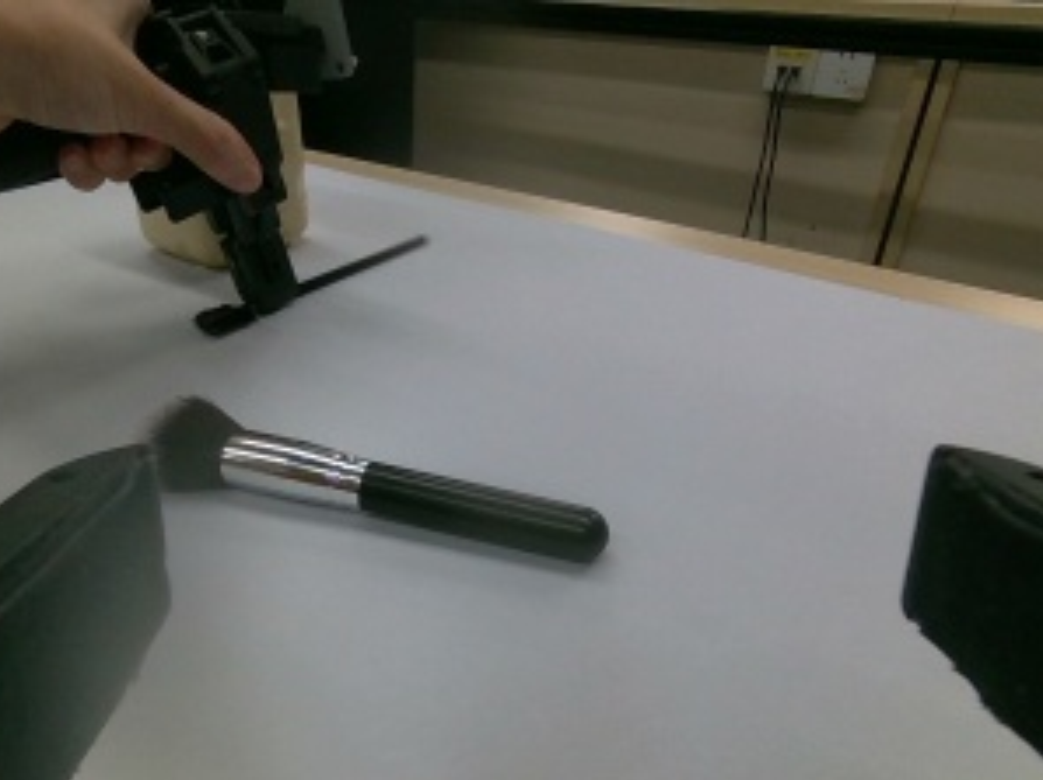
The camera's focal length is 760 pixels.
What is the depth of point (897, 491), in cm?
26.6
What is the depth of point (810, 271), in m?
0.48
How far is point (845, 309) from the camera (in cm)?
39.0
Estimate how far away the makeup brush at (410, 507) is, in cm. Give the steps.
Real span ≈ 15.3 cm
Opposite edges: (151, 434), (592, 559)
Apparent span = √((592 - 151)² + (559 - 434)²) = 458 px
Distance from the camera = focal length · real span / apparent span = 760 · 15.3 / 458 = 25.4 cm
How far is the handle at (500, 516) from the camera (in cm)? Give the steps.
Real span ≈ 7.9 cm
Opposite edges: (363, 487), (606, 539)
Apparent span = √((606 - 363)² + (539 - 487)²) = 249 px
Distance from the camera = focal length · real span / apparent span = 760 · 7.9 / 249 = 24.1 cm
